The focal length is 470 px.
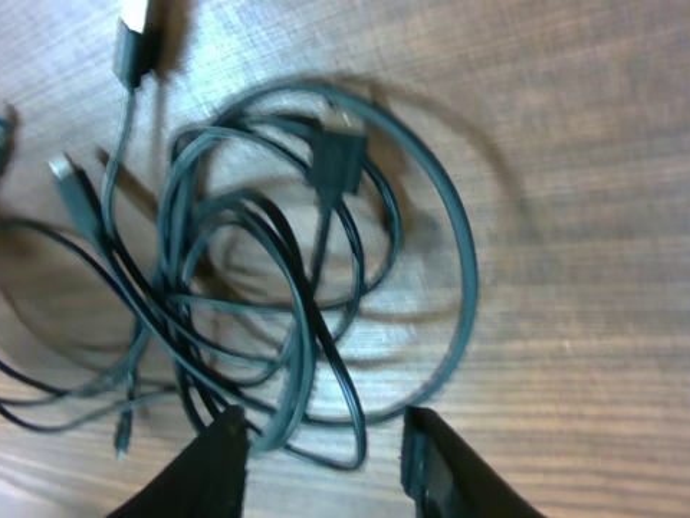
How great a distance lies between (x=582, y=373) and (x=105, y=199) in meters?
0.180

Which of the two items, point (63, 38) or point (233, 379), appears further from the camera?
point (233, 379)

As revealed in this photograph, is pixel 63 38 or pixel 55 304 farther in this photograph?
pixel 55 304

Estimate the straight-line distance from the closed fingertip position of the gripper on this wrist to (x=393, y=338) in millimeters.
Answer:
71

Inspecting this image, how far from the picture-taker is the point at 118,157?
0.559 feet

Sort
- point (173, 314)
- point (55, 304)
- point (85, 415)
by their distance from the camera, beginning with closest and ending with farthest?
1. point (173, 314)
2. point (55, 304)
3. point (85, 415)

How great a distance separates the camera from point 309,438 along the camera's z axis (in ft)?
0.677

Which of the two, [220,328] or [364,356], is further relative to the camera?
[220,328]

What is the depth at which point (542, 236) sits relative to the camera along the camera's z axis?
0.127 m

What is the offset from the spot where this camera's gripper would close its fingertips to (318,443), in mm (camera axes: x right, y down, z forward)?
(-9, 47, 111)

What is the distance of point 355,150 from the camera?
0.128m

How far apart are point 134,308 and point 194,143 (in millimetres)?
80

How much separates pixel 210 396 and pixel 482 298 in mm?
131

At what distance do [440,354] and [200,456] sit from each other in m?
0.104

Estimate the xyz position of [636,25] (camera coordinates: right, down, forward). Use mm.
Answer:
(62, -49, 99)

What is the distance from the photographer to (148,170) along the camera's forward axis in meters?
0.169

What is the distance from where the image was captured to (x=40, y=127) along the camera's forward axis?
180 mm

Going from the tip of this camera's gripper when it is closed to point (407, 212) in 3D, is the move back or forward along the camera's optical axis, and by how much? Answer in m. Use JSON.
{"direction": "forward", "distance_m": 0.044}

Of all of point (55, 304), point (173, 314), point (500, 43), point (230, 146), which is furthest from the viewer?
point (55, 304)

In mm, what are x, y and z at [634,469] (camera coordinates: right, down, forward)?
(93, 67, 151)

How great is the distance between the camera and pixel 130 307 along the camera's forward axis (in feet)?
0.647

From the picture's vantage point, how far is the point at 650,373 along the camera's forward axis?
134 millimetres

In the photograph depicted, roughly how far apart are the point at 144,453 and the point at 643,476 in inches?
9.97

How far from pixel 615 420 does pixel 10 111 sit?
24.7 centimetres

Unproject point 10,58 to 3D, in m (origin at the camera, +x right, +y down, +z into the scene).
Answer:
(-0.126, -0.075, 0.170)

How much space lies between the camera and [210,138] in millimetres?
149

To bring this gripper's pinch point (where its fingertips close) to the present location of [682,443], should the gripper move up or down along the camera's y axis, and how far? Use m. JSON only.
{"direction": "down", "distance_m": 0.020}
